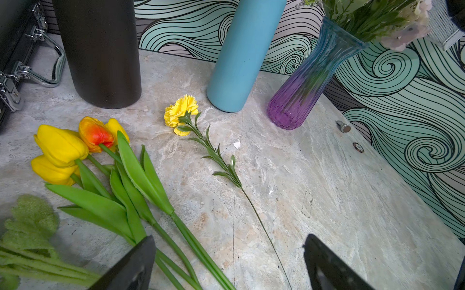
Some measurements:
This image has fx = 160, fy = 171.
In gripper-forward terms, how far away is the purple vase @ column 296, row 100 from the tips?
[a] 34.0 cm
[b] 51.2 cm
a
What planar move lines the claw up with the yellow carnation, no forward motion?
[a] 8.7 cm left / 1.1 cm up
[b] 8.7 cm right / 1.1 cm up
a
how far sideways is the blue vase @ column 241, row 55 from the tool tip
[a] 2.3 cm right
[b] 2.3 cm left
a
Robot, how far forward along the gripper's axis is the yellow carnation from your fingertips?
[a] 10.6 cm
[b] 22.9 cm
b
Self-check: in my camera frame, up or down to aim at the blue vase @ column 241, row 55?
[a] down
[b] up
b
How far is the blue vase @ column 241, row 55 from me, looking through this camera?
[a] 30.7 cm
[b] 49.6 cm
a
